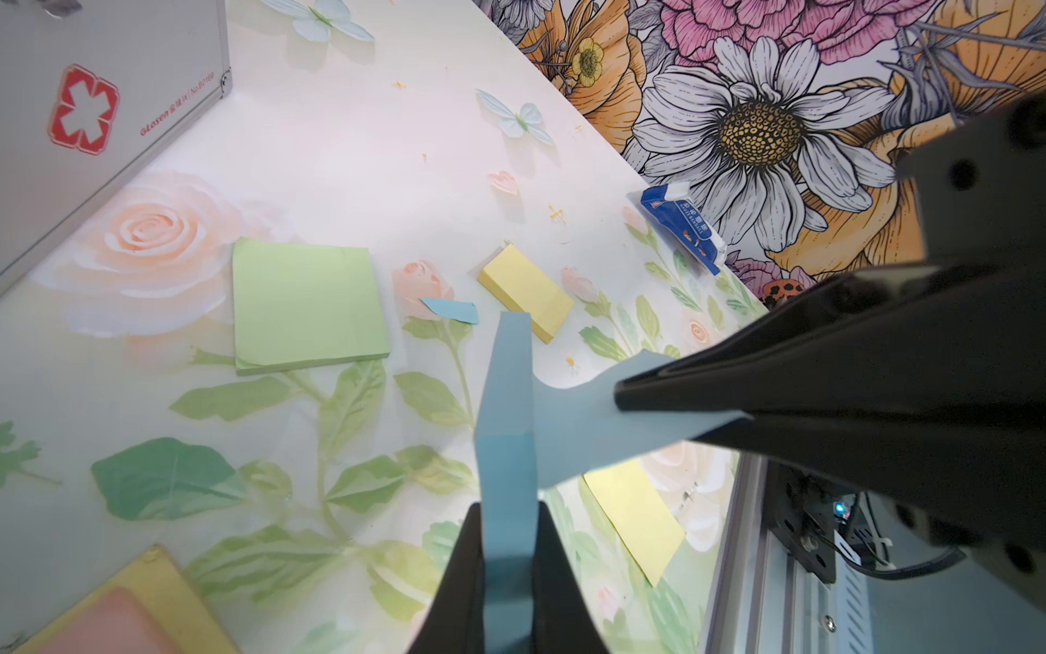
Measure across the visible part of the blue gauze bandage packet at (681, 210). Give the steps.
True size ≈ 11.8 cm
Edge pixels: (655, 186), (720, 248)
Size in the image = √((720 - 655)² + (248 - 186)²) = 90 px
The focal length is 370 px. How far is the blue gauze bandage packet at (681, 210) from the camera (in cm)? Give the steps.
Distance from the camera = focal length × true size / size in the image = 370 × 11.8 / 90 = 48.5 cm
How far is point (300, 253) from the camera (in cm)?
23.7
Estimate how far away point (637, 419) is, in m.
0.102
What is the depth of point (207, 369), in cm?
18.2
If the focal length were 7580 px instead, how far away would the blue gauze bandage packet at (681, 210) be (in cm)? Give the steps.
Distance from the camera = focal length × true size / size in the image = 7580 × 11.8 / 90 = 993.8 cm
